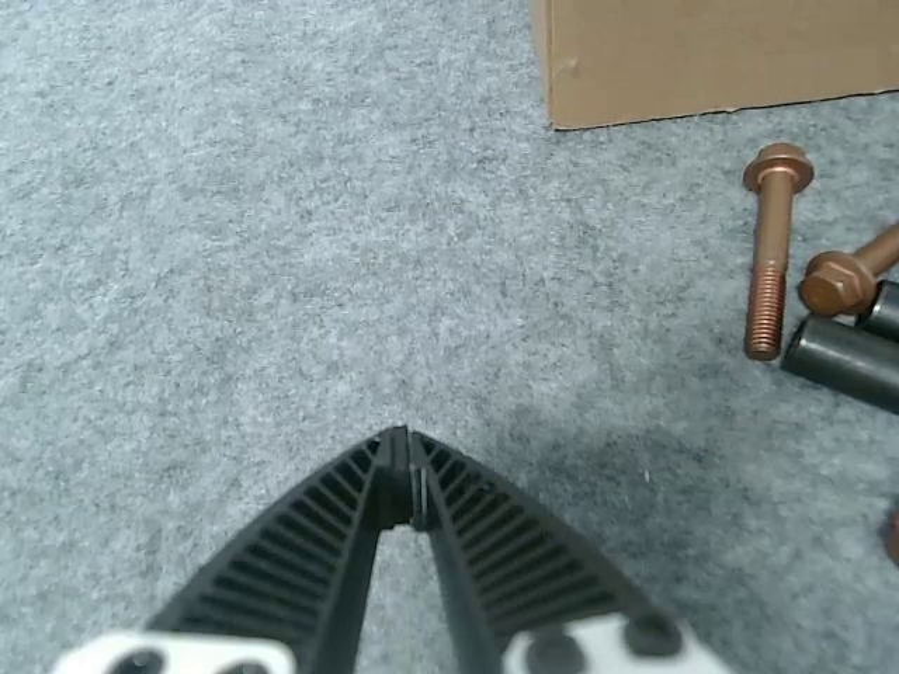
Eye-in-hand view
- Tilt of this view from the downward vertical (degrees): 31
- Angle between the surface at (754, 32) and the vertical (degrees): 1
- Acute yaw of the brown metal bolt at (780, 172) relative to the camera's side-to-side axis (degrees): 69
